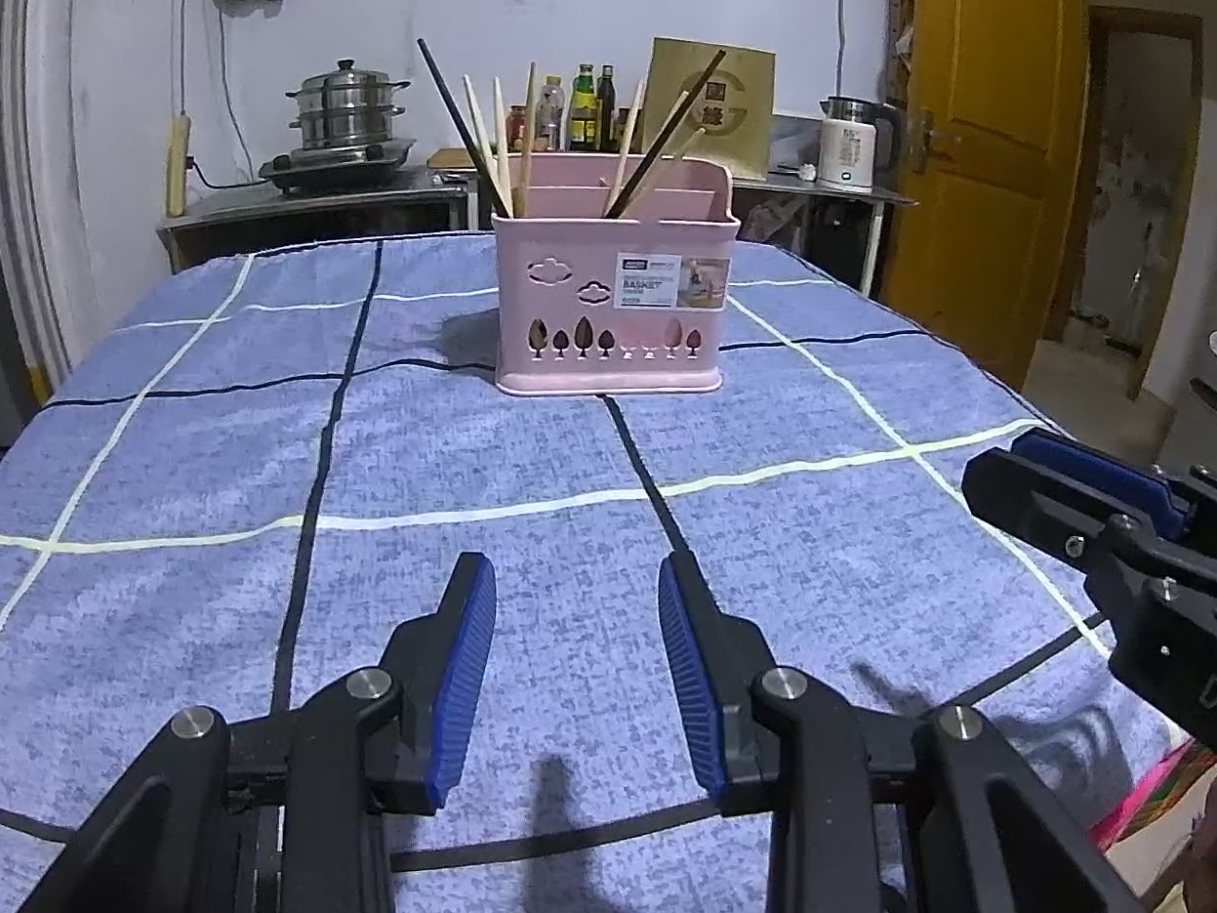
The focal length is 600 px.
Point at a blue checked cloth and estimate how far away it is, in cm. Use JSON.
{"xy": [113, 583], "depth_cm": 20.3}
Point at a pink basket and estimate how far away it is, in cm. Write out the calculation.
Location: (607, 306)
Opposite edges: (498, 274), (727, 274)
Size in the image = 727 - 498 = 229 px
True size ≈ 13.8 cm
Depth = focal length * true size / size in the image = 600 * 13.8 / 229 = 36.2 cm
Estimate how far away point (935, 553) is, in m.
0.248
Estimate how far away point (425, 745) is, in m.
0.069
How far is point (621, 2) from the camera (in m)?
1.412
